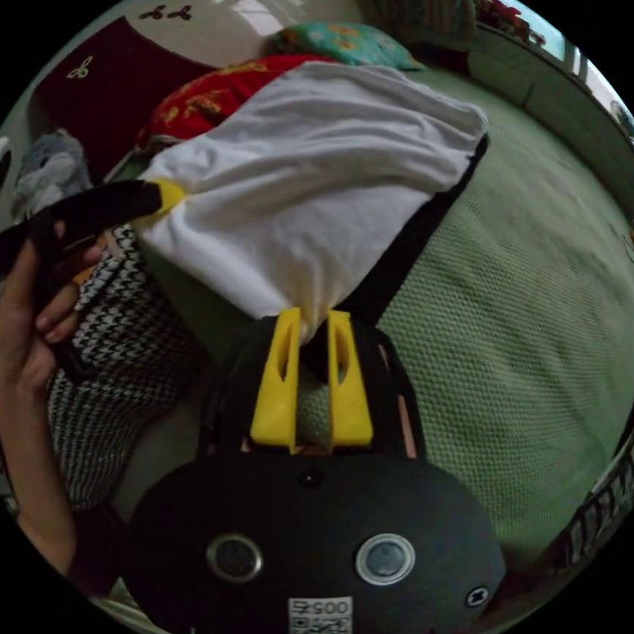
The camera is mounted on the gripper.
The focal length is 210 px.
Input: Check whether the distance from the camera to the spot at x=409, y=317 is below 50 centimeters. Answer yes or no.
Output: yes
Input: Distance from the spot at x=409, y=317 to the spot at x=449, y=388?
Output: about 9.4 centimeters
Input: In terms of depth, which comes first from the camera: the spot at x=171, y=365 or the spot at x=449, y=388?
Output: the spot at x=449, y=388
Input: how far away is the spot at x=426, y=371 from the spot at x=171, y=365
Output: about 80.4 centimeters
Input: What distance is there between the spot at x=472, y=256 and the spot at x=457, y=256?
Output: about 2.5 centimeters
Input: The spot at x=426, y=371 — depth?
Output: about 20.7 centimeters
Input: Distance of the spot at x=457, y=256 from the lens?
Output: about 22.6 centimeters
